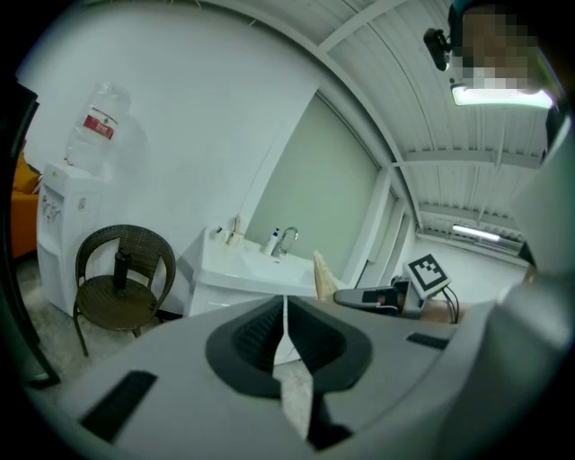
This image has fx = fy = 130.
Of pixel (348, 194) and pixel (264, 210), which is a longer way from the camera? Tell me briefly.

Between pixel (264, 210) and pixel (348, 194), the one that lies farther from the camera is pixel (348, 194).

Which one is deeper in the image, pixel (294, 260) or pixel (205, 267)? Tell me briefly.

Of the two, pixel (205, 267) and pixel (294, 260), the farther is pixel (294, 260).

Which is nearer to the camera, would you say: pixel (324, 194) or pixel (245, 217)? Tell me briefly.

Pixel (324, 194) and pixel (245, 217) differ in depth, and the closer of them is pixel (245, 217).

Camera distance of pixel (225, 322)? No need to be exact. Tell me briefly.

The depth of pixel (225, 322) is 6cm.

Judging from the image, how far is pixel (264, 210) from pixel (324, 194)? No need to be exact. Tell me briefly.

Pixel (324, 194) lies at a distance from pixel (264, 210) of about 70cm.

What is the direct line distance between pixel (225, 322) and pixel (294, 260)? No need to be exact. Tell me briefly.

Pixel (294, 260) lies at a distance from pixel (225, 322) of about 106cm.

